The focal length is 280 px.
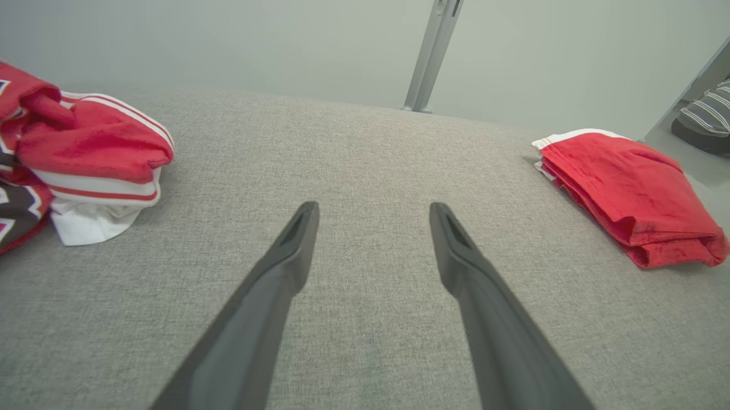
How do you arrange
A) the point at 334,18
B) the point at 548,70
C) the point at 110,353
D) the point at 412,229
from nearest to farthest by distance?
the point at 110,353 → the point at 412,229 → the point at 334,18 → the point at 548,70

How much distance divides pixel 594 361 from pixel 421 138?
0.779 ft

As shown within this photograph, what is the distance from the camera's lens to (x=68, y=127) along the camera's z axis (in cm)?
14.6

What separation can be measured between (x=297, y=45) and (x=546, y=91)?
0.674 meters

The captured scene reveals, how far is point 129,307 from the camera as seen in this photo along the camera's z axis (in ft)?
0.428

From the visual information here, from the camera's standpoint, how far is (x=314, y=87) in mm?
620

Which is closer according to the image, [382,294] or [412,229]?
[382,294]

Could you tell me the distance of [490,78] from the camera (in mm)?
715

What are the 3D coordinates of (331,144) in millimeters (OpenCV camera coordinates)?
(-32, -50, 265)

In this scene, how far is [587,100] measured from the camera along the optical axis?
80.3 centimetres

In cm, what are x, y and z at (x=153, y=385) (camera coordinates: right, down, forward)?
(-9.0, 8.0, 11.2)

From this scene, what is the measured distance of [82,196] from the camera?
0.140m

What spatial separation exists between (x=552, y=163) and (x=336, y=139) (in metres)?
0.227

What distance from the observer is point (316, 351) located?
135 mm

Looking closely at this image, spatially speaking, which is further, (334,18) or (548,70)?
(548,70)

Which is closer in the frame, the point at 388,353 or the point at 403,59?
the point at 388,353

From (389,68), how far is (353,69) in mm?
83

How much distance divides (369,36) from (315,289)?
1.874ft

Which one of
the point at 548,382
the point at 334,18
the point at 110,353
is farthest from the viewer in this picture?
the point at 334,18

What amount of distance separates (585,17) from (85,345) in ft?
3.197

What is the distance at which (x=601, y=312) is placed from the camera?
186 mm

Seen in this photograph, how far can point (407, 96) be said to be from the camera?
2.244ft

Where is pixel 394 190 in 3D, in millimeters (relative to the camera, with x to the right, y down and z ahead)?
(24, -6, 232)
